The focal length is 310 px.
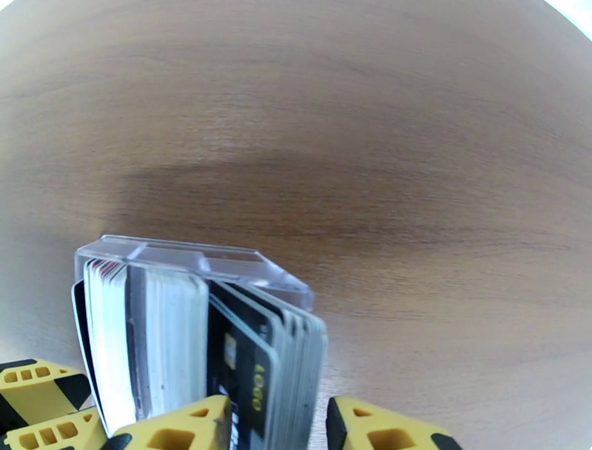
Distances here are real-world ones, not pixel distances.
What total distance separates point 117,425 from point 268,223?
0.121m

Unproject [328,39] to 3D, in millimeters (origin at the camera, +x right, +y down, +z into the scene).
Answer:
(20, -113, 144)

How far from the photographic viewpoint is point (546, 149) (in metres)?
0.148

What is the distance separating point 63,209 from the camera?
0.152m

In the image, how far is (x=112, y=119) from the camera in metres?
0.147

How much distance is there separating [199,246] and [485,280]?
0.161m

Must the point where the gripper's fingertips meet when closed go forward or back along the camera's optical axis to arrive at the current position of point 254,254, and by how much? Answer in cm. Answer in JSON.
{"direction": "forward", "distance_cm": 6.2}

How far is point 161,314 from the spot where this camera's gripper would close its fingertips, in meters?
0.051

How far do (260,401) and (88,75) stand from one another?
0.686 ft

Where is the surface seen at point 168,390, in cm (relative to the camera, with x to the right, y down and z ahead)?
(-4.3, 5.1, 9.4)

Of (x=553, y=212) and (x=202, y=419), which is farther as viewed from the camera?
(x=553, y=212)

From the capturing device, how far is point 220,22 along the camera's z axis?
14.3 cm

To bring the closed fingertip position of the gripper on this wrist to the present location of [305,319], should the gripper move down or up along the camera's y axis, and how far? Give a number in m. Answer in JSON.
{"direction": "up", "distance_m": 0.028}

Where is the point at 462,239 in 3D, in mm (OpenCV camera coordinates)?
(94, -2, 153)

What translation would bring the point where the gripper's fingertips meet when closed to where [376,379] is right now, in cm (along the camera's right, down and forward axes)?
(4.5, 2.7, 6.9)

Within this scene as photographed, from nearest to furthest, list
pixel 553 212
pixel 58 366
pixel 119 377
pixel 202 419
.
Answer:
pixel 202 419
pixel 119 377
pixel 58 366
pixel 553 212

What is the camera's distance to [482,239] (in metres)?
0.153

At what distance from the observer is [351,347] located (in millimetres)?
157

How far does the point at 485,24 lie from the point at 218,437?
0.883 feet

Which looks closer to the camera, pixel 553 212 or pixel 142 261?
pixel 142 261

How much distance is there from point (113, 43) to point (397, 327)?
248mm

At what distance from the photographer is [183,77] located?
0.146m

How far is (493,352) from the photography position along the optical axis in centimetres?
15.8

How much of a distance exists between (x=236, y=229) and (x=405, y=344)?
0.110 metres

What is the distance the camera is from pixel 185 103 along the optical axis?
0.147m

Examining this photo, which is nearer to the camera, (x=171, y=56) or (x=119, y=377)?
(x=119, y=377)

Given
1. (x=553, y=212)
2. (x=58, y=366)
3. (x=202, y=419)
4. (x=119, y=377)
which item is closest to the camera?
(x=202, y=419)
